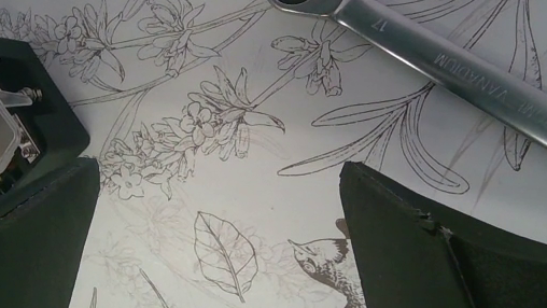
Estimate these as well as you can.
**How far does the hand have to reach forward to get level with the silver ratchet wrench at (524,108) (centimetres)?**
2.6 cm

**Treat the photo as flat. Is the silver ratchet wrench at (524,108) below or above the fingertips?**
above

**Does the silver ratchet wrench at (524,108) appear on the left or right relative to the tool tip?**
right

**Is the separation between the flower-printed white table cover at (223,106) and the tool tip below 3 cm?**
no

